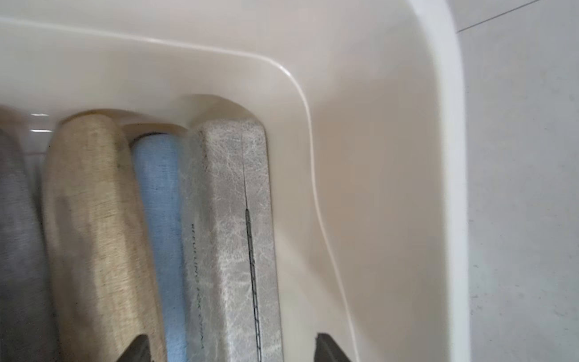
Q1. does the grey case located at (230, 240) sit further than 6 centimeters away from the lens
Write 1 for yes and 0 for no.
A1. 1

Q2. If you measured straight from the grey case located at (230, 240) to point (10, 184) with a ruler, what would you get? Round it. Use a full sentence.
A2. Measured in 3D, the distance from the grey case located at (230, 240) to point (10, 184) is 12 centimeters.

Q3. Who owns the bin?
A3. Can't tell from the photo

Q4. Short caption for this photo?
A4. Fabric-like cases in a pale plastic bin

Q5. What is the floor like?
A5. Light grey, with a thin dark line

